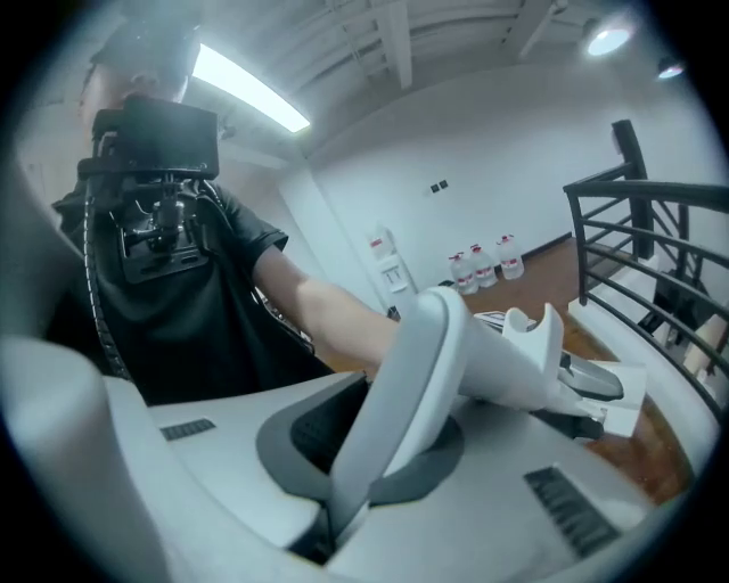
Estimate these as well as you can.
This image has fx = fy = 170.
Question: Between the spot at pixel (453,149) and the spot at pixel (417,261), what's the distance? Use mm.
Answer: 1547 mm

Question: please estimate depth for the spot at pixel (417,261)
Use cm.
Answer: 232.0 cm

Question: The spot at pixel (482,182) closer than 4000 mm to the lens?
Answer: Yes

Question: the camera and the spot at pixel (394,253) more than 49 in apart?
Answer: Yes

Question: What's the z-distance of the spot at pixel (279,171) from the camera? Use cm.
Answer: 209.0 cm

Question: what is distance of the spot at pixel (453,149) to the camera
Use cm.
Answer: 163.3 cm

